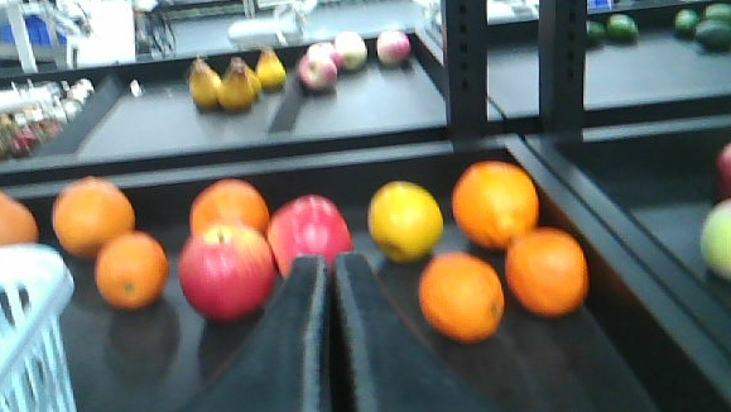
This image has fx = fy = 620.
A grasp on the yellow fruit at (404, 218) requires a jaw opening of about 8 centimetres.
